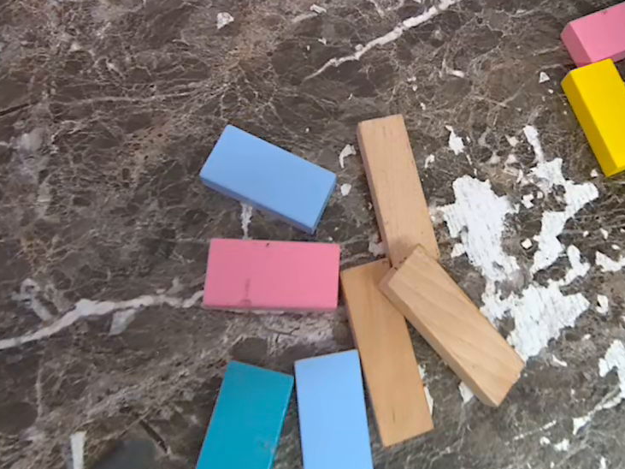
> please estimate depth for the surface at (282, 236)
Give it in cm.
About 30.0 cm.
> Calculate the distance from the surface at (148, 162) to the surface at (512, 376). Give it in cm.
About 20.4 cm.
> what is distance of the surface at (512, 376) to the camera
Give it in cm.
About 26.5 cm.
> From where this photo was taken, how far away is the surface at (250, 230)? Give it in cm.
About 30.1 cm.
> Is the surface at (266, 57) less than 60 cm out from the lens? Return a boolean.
True
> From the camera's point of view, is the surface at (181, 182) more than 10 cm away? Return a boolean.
True
